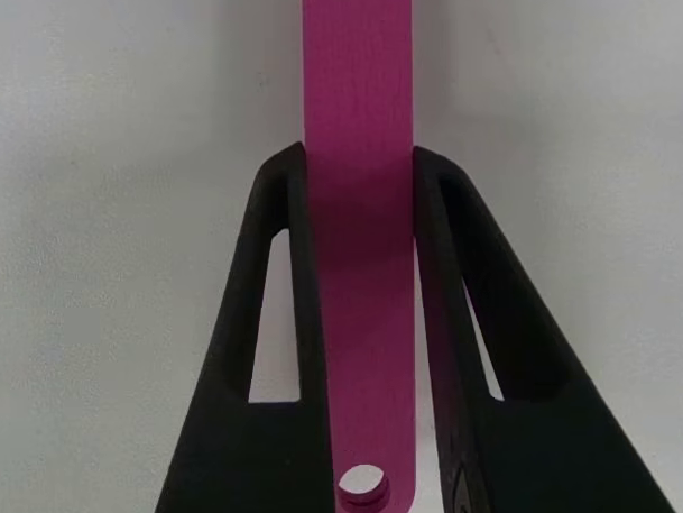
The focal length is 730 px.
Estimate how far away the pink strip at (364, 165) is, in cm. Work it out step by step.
Physical size: about 1.7 cm
Opposite edges: (306, 167), (412, 165)
Apparent size = sqrt((412 - 306)^2 + (167 - 165)^2) = 106 px
Depth = focal length * physical size / apparent size = 730 * 1.7 / 106 = 11.7 cm
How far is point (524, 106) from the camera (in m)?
0.136
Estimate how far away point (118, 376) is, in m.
0.138
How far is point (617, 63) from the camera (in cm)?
13.7
